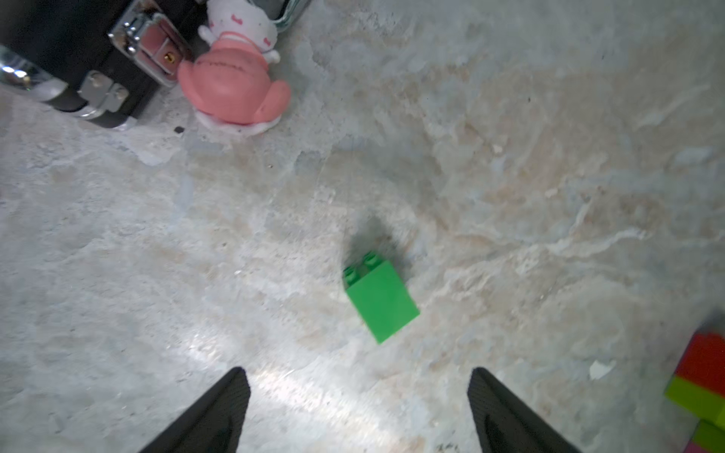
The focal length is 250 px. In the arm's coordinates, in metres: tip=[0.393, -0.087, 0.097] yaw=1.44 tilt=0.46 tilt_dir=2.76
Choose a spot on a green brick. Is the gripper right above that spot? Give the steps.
Green brick: pixel (380, 302)
Where the gripper would land: (343, 302)
Gap right in the image ≈ 0.020 m
Gap up in the image ≈ 0.009 m
Image right, in the arm's axes = (cos(yaw), sin(yaw)) = (cos(1.44), sin(1.44)) = (0.130, 0.991)
Image up, in the arm's axes = (-sin(yaw), cos(yaw)) = (-0.991, 0.130)
Move = gap right · image right + gap up · image up = 0.020 · (0.130, 0.991) + 0.009 · (-0.991, 0.130) = (-0.006, 0.021) m
Target = tip + move = (0.393, -0.087) + (-0.006, 0.021) = (0.387, -0.066) m
Length of the move = √((-0.006)² + 0.021²) = 0.022 m
Lined up (within 0.02 m)? 0.022 ≥ 0.02, so no
